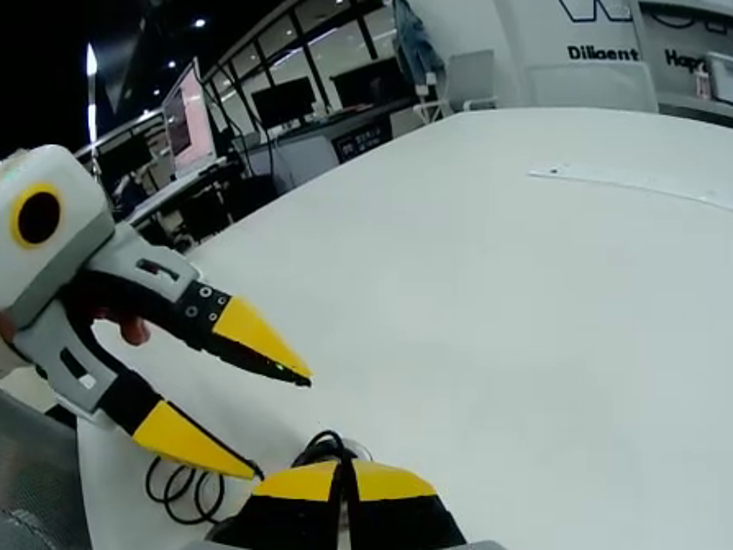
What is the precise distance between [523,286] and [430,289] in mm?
70

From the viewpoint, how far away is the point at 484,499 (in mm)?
118

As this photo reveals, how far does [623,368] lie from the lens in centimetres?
14.4

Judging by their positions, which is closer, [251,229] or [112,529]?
[112,529]

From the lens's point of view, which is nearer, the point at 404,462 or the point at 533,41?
the point at 404,462

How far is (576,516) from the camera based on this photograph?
0.095 meters

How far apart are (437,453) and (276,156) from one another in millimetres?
2592

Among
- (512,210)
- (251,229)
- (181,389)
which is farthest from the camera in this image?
(251,229)

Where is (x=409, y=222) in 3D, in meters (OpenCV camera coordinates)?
(0.047, -0.057, 0.374)

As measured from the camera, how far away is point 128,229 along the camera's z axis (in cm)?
15.3

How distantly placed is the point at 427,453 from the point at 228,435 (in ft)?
0.401

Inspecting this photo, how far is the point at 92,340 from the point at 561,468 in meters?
0.216

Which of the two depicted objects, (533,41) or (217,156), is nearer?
(217,156)

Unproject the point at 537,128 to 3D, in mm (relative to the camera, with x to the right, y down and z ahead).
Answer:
(353, -300, 607)

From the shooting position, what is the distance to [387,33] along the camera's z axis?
9.924 feet

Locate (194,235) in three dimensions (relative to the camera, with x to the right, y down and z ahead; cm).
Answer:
(-191.5, -46.8, 354.9)

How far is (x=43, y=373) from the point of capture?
0.325 feet

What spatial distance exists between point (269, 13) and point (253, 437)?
4.763 metres

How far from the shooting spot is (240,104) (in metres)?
4.342

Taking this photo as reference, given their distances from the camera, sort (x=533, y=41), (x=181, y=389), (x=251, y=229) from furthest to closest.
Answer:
(x=533, y=41)
(x=251, y=229)
(x=181, y=389)

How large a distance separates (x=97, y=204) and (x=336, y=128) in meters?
2.146

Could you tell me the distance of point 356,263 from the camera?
329 millimetres

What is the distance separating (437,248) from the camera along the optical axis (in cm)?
30.8
